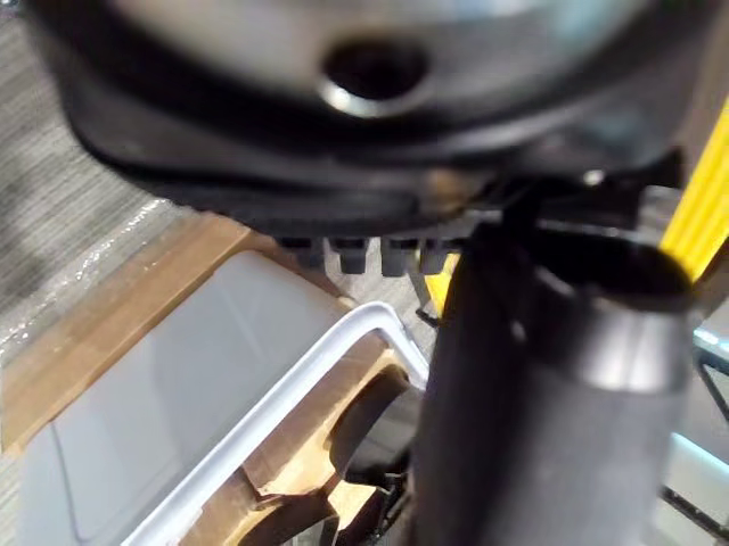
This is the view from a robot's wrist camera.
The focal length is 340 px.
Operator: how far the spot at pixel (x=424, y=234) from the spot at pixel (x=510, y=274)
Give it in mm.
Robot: Roughly 29 mm.
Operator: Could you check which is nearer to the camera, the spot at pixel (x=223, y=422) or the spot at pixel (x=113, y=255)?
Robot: The spot at pixel (x=223, y=422), by the look of it.
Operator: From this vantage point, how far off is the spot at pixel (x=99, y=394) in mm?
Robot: Roughly 522 mm.
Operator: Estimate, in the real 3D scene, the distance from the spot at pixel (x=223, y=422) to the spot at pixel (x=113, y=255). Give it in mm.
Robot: Close to 488 mm.
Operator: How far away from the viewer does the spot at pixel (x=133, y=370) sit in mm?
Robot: The spot at pixel (x=133, y=370) sits about 517 mm away.
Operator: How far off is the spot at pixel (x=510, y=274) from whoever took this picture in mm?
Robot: About 49 mm from the camera.
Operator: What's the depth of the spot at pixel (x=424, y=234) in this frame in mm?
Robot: Around 75 mm.
